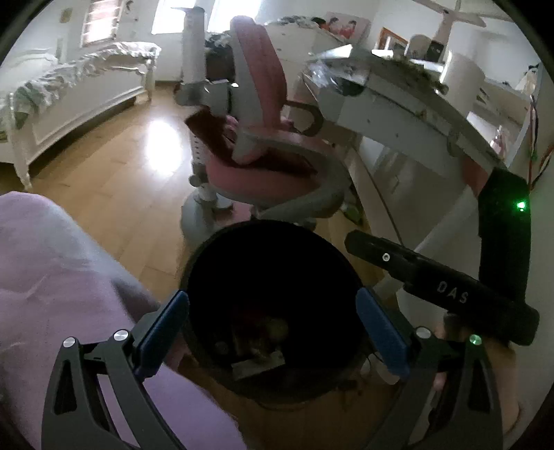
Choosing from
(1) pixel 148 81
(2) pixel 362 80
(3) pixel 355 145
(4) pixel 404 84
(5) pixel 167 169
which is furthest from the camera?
(1) pixel 148 81

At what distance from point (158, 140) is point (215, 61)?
1.426 metres

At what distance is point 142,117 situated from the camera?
1.602 meters

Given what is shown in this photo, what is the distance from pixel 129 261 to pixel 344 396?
0.950 meters

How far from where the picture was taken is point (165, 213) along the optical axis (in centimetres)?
92.2

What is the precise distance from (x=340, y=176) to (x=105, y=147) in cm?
167.2

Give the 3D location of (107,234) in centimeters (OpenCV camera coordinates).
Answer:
(-73.7, 1.3, 75.0)

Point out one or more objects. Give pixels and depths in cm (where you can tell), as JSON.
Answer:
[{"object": "white desk", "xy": [398, 104]}, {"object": "white bed", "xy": [69, 97]}, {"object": "round black trash bin", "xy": [208, 253], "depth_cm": 29.5}]

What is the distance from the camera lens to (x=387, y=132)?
30.0cm

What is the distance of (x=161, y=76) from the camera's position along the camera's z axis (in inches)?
93.21

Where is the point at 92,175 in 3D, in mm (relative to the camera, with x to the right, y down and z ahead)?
(-1119, -348, 945)

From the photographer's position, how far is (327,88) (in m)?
0.287

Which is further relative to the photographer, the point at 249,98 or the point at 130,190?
the point at 130,190

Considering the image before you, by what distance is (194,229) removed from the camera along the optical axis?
747 mm

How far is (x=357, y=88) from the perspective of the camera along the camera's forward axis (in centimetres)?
27.0

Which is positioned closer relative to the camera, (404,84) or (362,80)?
(404,84)

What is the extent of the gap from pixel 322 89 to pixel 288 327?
495mm

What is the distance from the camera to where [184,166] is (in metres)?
1.197
